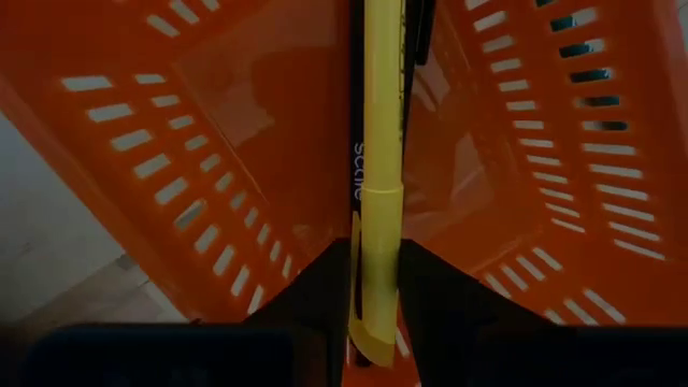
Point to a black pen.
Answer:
(353, 161)

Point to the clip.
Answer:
(356, 258)

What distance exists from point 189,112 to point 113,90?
26mm

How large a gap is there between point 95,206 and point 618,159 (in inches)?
5.10

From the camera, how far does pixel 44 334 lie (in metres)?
0.129

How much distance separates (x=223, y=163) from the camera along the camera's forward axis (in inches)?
4.36

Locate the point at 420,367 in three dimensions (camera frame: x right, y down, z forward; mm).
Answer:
(18, 41, 83)

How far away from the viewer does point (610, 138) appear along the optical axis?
0.095 meters

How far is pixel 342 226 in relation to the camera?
130 millimetres

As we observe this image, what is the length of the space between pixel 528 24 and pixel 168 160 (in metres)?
0.106

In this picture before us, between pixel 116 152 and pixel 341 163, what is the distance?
2.70 inches

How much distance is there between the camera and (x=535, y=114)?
115 millimetres

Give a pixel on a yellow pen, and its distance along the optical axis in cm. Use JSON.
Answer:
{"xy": [383, 108], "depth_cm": 8.2}

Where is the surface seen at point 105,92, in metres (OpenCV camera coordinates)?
(-0.055, -0.024, 0.079)

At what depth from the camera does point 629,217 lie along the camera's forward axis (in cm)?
10.4

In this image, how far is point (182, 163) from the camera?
94mm

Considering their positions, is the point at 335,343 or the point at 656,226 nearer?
the point at 335,343

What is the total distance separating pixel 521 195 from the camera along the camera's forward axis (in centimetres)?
13.7

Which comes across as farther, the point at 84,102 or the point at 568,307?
the point at 568,307

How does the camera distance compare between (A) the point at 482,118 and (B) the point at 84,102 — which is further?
(A) the point at 482,118
